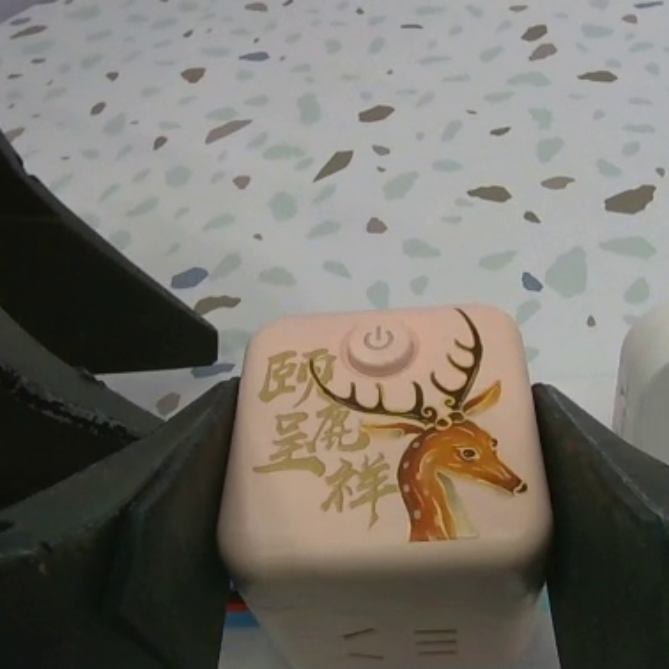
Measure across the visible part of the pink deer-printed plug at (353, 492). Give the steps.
Physical size ≈ 5.7 cm
Endpoints: (223, 500), (544, 481)
Size in pixels = √((544 − 223)² + (500 − 481)²) = 322 px
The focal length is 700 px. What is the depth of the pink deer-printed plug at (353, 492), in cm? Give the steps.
Distance from the camera = focal length × physical size ÷ size in pixels = 700 × 5.7 ÷ 322 = 12.4 cm
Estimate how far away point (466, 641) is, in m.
0.137
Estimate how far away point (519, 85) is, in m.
0.322
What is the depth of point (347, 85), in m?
0.339
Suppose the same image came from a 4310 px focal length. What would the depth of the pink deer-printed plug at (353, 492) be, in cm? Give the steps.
Distance from the camera = focal length × physical size ÷ size in pixels = 4310 × 5.7 ÷ 322 = 76.3 cm
